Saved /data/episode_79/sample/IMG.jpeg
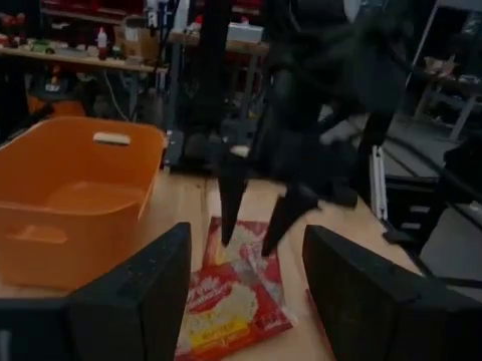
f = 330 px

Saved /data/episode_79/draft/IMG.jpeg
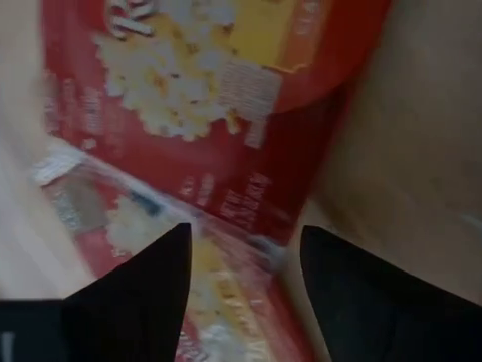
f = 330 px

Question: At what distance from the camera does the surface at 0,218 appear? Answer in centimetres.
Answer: 21.6

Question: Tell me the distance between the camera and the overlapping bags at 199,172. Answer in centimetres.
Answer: 9.9

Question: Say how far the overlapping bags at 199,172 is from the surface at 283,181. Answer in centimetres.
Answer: 2.6

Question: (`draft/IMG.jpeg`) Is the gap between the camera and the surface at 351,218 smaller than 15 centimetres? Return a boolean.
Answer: true

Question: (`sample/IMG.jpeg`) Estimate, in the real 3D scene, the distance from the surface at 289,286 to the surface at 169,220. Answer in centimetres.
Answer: 20.8

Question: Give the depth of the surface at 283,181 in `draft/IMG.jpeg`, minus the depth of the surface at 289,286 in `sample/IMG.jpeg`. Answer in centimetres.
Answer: -33.3

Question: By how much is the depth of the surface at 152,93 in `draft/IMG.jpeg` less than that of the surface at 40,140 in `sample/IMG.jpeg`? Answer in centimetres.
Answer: 33.9

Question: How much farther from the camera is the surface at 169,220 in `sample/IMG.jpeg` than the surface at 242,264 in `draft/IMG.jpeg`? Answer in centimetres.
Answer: 39.4

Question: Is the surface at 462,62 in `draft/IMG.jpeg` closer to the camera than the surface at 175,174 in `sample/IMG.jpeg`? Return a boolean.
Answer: true

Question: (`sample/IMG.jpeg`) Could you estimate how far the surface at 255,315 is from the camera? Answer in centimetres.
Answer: 35.6

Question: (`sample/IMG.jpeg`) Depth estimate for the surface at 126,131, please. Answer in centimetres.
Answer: 50.6

